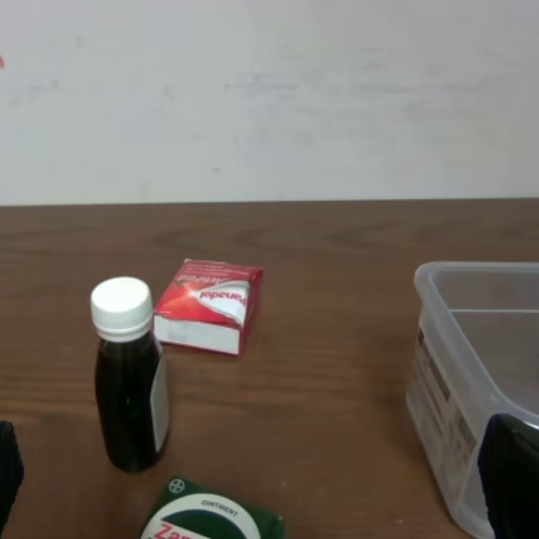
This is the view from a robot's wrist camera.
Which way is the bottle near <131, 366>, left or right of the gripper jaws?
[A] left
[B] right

A

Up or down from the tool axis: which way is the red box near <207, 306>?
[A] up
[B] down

B

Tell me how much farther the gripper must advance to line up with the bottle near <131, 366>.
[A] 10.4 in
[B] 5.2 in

B

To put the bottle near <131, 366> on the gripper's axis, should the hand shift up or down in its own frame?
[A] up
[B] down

B

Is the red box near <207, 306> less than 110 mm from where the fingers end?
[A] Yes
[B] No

B

